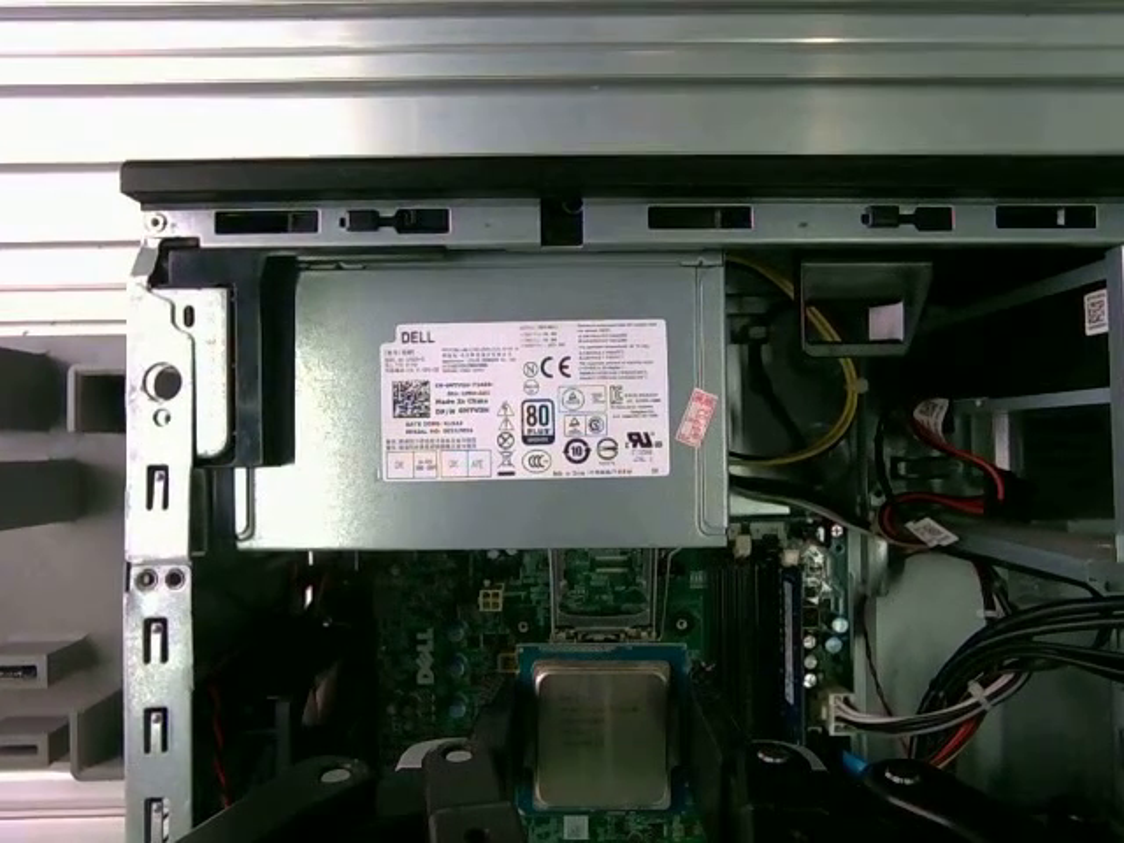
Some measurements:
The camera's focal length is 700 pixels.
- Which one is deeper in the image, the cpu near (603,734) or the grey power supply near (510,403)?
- The grey power supply
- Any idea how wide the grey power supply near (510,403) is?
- 0.078 m
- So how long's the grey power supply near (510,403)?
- 0.116 m
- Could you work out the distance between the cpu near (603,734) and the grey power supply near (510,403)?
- 0.086 m
